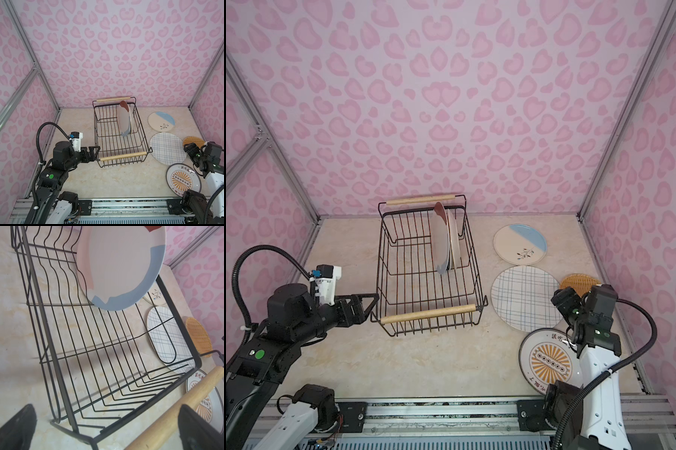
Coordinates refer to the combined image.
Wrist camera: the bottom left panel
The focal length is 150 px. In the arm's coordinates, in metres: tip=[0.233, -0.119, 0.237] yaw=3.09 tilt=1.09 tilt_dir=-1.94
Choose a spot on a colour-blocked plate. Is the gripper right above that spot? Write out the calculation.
Colour-blocked plate: pixel (121, 253)
Spot straight below the gripper: (36, 420)
Error right in the image ≈ 0.099 m
Error up in the image ≈ 0.319 m
Image right, in the arm's axes = (cos(yaw), sin(yaw)) = (cos(3.09), sin(3.09)) = (-0.999, 0.052)
Image up, in the arm's axes = (-sin(yaw), cos(yaw)) = (-0.052, -0.999)
Move = error right × image right + error up × image up = 0.099 × (-0.999, 0.052) + 0.319 × (-0.052, -0.999) = (-0.115, -0.314) m
New position = tip + move = (0.233, -0.119) + (-0.115, -0.314) = (0.118, -0.433) m
Distance to move = √((-0.115)² + (-0.314)²) = 0.334 m
Lined up (within 0.02 m)? 0.334 ≥ 0.02, so no
